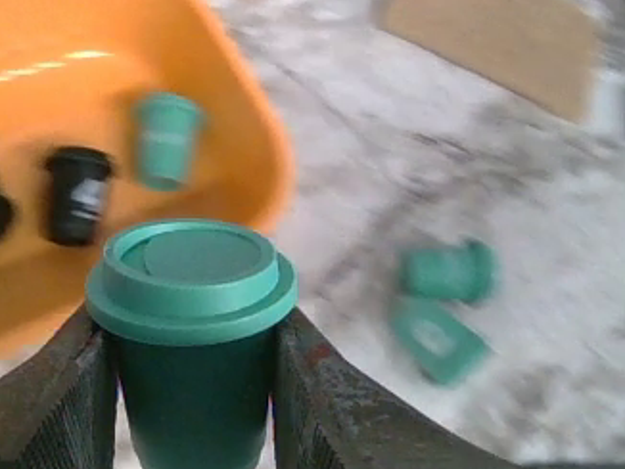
deeper object, the spot at (466,201) vs the spot at (415,345): the spot at (466,201)
viewer distance to the spot at (50,211): 33.2 cm
lens-to-spot at (284,395) distance: 12.3 cm
closer to camera (the spot at (257,293) vs the spot at (595,157)): the spot at (257,293)
sensor-to-spot at (566,224) distance: 47.8 cm
the spot at (50,211) → the spot at (415,345) length: 18.9 cm
measured distance the spot at (595,157) to the spot at (257,293): 43.6 cm
